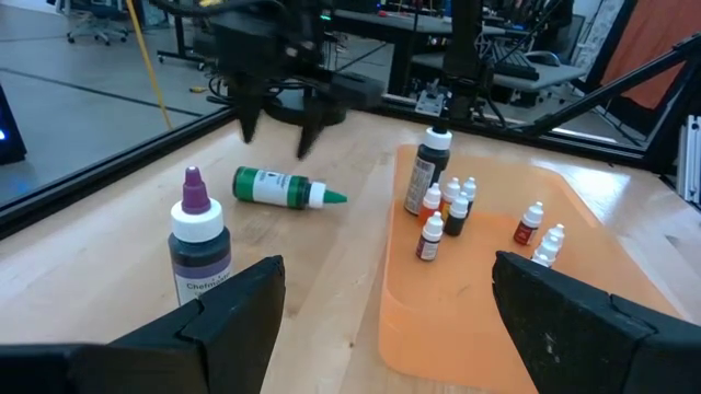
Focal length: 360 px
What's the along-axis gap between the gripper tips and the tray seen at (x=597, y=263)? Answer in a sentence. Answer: The approach depth from the fingertips to the tray is about 172 mm.
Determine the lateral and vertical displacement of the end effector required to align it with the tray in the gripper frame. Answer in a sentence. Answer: Relative to where the gripper currently aims, the tray lies 201 mm to the right and 100 mm down.
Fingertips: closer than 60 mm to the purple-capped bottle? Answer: Nope
